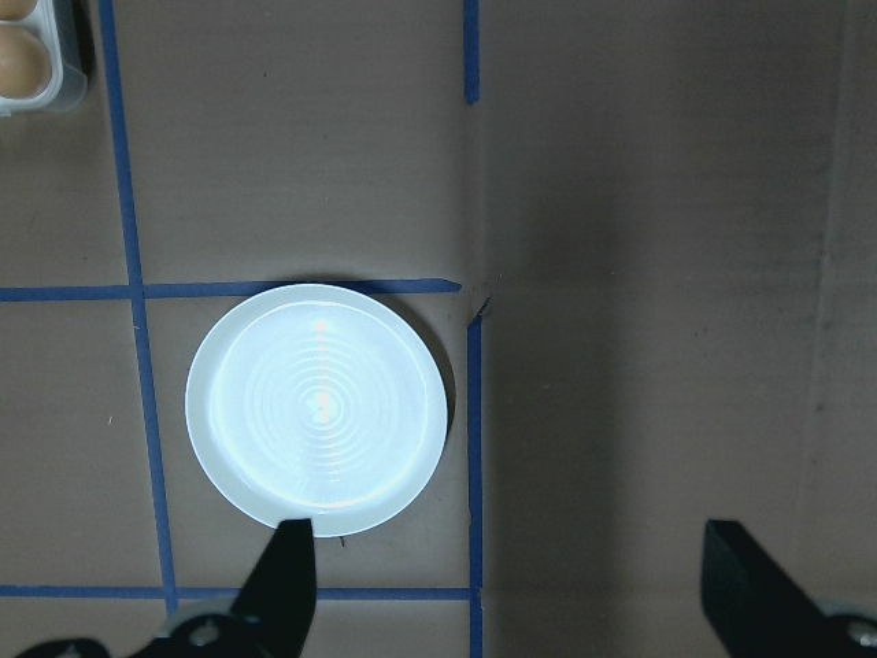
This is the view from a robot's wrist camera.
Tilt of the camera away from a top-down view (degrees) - 11°
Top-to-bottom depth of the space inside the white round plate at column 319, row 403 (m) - 0.010m
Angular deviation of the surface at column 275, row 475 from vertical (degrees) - 87°
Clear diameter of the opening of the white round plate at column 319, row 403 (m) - 0.169m
